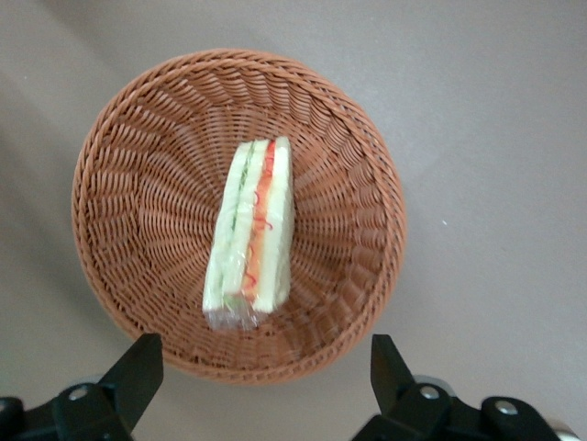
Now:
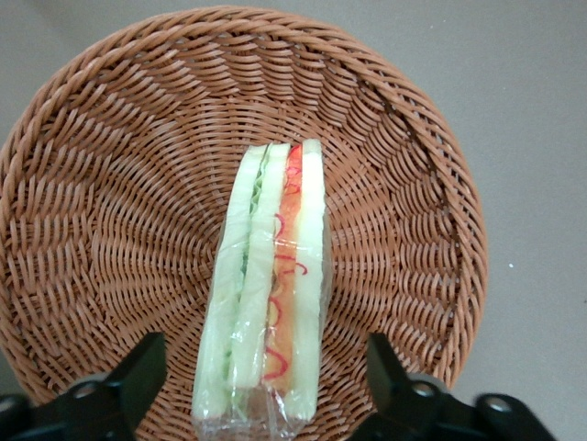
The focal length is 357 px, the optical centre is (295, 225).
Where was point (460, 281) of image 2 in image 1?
[386, 235]
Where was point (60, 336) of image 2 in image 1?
[123, 277]
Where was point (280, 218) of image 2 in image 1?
[257, 194]
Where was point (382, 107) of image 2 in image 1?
[329, 113]
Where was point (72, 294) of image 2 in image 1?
[129, 249]
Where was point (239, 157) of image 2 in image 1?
[235, 150]
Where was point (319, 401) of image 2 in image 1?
[300, 321]
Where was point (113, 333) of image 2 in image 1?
[157, 276]
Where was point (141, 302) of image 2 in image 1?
[175, 254]
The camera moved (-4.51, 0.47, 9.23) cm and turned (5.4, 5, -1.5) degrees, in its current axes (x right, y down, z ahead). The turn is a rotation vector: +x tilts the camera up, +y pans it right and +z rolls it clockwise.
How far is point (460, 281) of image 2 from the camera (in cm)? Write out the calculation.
Same point in image 1: (386, 235)
Lens distortion: small
With the camera's turn undone = (386, 235) rotated by (-5.4, -5, 1.5) degrees = (353, 270)
Shift in x = 353 - 460 = -107 px
Pixels from centre = 353 - 295 = 58 px
Depth = (focal length * move right - pixels from centre * move ahead) / shift = (357 * (-4.51) - 58 * 9.23) / (-107) = (-1610.07 - 535.34) / (-107) = -2145.41 / (-107) = 20.1 cm
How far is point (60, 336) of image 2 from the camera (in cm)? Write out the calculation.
Same point in image 1: (123, 277)
Lens distortion: small
With the camera's turn undone = (123, 277) rotated by (-5.4, -5, 1.5) degrees = (77, 310)
Shift in y = 310 - 336 = -26 px
Pixels from centre = 310 - 225 = 85 px
Depth = (focal length * move down - pixels from centre * move ahead) / shift = (357 * 0.47 - 85 * 9.23) / (-26) = (167.79 - 784.55) / (-26) = -616.76 / (-26) = 23.7 cm
